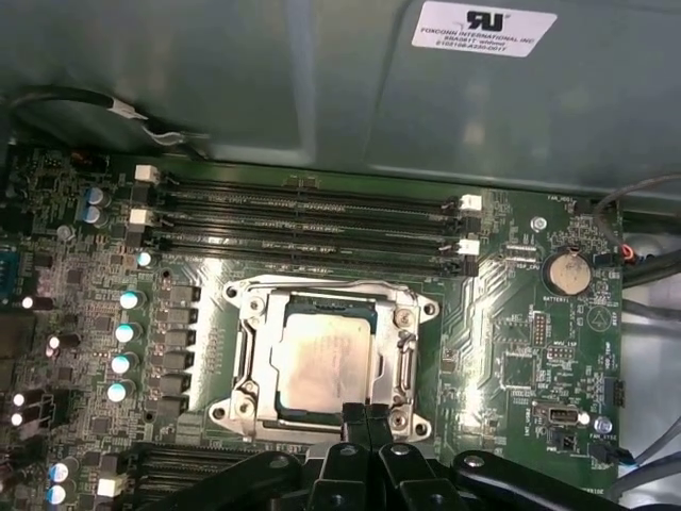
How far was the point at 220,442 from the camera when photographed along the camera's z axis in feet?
0.631

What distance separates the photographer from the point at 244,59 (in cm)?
12.5

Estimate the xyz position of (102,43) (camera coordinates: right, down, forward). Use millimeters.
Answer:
(-69, -64, 123)

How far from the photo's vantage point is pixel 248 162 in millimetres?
207

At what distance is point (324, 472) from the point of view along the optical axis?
101mm

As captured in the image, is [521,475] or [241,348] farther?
[241,348]

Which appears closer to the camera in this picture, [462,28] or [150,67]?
[462,28]

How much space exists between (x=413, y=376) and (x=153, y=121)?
159 millimetres

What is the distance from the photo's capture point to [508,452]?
0.197 m

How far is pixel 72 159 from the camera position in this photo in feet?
0.633

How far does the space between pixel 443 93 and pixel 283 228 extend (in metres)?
0.099

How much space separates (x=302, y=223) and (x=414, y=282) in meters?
0.061

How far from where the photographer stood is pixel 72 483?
0.614 feet

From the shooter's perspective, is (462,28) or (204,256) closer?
(462,28)

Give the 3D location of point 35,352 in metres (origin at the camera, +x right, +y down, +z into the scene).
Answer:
(-0.140, 0.043, 0.193)

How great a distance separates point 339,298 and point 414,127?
0.274 ft

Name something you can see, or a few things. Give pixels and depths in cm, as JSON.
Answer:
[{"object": "cpu cover", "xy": [405, 339], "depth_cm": 19.4}]

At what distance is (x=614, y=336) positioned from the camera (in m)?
0.205
